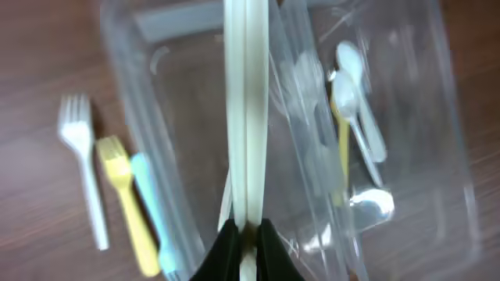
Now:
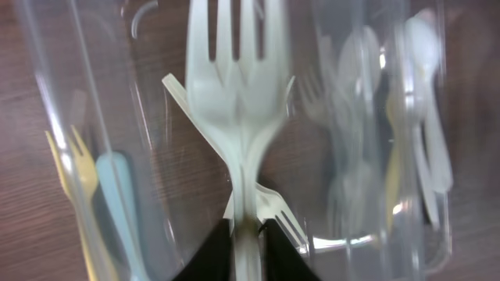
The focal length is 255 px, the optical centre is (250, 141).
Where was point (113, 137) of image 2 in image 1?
[143, 142]
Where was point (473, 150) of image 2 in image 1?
[398, 130]
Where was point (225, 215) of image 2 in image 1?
[226, 191]
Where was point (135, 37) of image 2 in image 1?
[155, 73]
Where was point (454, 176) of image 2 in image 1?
[387, 150]
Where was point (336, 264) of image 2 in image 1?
[310, 222]
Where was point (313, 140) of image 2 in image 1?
[282, 132]
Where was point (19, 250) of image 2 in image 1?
[82, 228]
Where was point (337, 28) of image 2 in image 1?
[289, 55]
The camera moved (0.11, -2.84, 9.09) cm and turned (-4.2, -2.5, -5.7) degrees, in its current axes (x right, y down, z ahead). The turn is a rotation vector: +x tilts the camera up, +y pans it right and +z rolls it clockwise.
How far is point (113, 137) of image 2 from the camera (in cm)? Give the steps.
Match in image 1: (143, 142)
Lens distortion: small
Without the rotation = (143, 142) rotated by (4.2, 2.5, 5.7) degrees = (157, 113)
Disparity in x = 157 - 113 = 44 px
Pixels from centre = 157 - 250 = -93 px
Depth = (focal length * move right - pixels from centre * move ahead) / disparity = (255 * 0.11 - (-93) * 9.09) / 44 = (28.05 - (-845.37)) / 44 = 873.42 / 44 = 19.9 cm
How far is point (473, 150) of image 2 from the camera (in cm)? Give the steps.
Match in image 1: (398, 130)
Lens distortion: small
Without the rotation = (398, 130) rotated by (4.2, 2.5, 5.7) degrees = (415, 126)
Disparity in x = 415 - 473 = -58 px
Pixels from centre = 415 - 250 = 165 px
Depth = (focal length * move right - pixels from centre * move ahead) / disparity = (255 * 0.11 - 165 * 9.09) / (-58) = (28.05 - 1499.85) / (-58) = -1471.8 / (-58) = 25.4 cm
